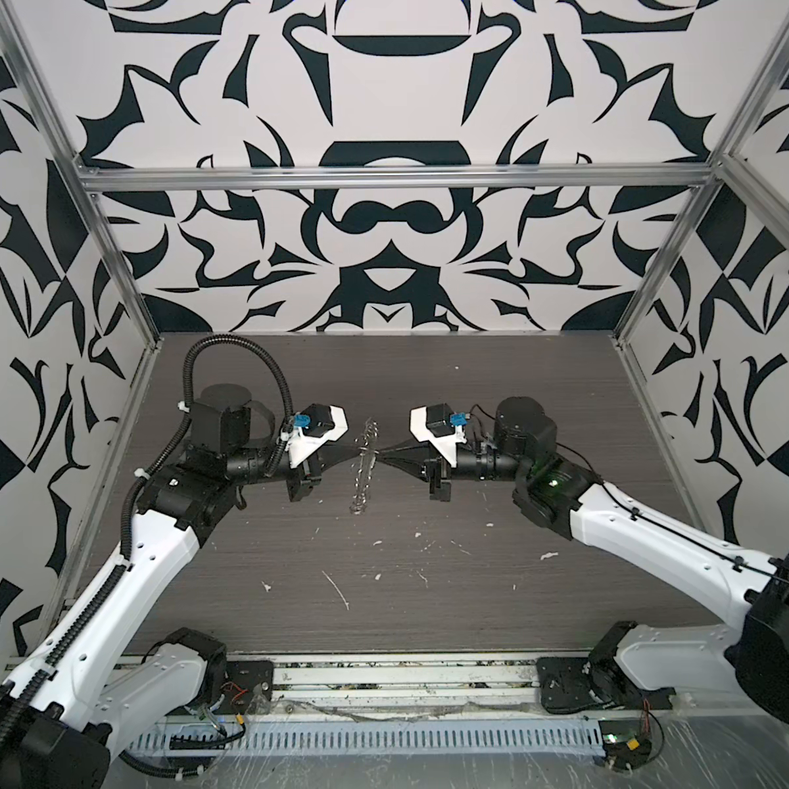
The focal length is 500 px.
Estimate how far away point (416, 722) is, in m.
0.729
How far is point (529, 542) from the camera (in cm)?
90.7
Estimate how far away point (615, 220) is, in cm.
104.4
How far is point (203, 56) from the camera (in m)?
0.798
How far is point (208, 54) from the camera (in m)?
0.798
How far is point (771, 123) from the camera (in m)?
0.831
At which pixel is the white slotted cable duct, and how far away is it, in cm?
(298, 738), 71.6 cm
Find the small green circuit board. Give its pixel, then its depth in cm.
(624, 746), 71.6 cm
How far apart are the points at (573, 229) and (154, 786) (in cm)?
119.7
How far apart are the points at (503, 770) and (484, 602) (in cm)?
22.5
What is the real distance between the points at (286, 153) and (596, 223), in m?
0.654
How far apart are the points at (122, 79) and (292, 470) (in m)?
0.716
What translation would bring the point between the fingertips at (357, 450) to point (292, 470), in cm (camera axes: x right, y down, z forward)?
-7.9, 1.7, -6.6
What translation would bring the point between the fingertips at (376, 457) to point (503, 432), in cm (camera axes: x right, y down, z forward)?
15.0, -4.2, -8.7
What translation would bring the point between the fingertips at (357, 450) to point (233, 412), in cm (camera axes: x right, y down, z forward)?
-13.5, -5.9, -13.2
